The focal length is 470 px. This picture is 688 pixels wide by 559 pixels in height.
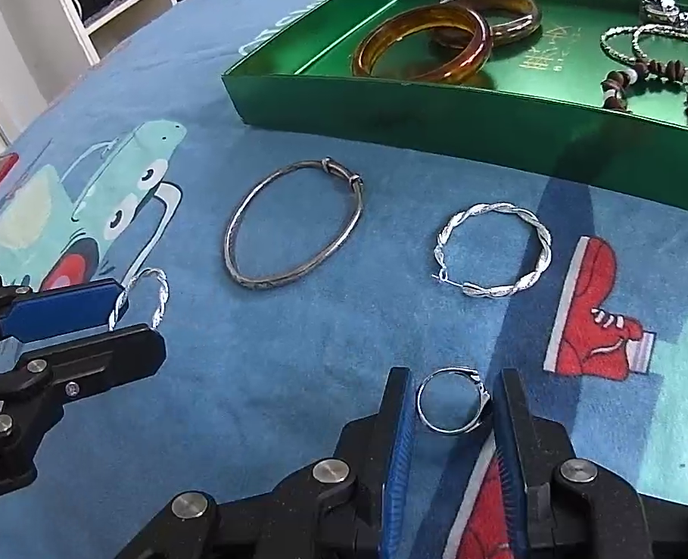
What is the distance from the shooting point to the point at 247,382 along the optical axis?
16.1cm

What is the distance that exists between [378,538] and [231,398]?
102 mm

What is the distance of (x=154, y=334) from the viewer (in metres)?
0.153

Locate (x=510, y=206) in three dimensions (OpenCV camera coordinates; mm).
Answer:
(59, -26, 159)

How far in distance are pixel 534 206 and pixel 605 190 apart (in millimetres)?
29

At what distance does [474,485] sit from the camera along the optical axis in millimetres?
113

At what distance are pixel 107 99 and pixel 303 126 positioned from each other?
34.8 centimetres

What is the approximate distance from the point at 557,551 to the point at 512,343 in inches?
3.09

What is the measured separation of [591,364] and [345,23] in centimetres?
28.2

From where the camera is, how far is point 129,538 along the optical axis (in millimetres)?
143

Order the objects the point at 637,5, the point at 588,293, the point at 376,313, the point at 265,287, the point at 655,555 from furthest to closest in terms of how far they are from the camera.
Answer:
the point at 637,5 → the point at 265,287 → the point at 376,313 → the point at 588,293 → the point at 655,555

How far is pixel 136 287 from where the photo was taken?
222mm

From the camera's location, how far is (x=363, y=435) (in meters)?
0.095

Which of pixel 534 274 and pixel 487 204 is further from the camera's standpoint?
pixel 487 204

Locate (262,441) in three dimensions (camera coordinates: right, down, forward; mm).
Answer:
(-28, 52, 145)

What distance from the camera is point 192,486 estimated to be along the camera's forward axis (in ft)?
0.475

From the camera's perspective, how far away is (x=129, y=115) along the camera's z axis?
37.2cm

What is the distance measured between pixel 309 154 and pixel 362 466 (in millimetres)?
173

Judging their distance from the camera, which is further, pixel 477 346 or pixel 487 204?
pixel 487 204

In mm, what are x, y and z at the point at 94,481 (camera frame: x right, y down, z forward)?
(-109, 82, 163)

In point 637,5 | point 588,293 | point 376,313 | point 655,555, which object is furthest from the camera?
point 637,5

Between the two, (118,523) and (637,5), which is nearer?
(118,523)

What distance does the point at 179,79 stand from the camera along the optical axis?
1.230ft
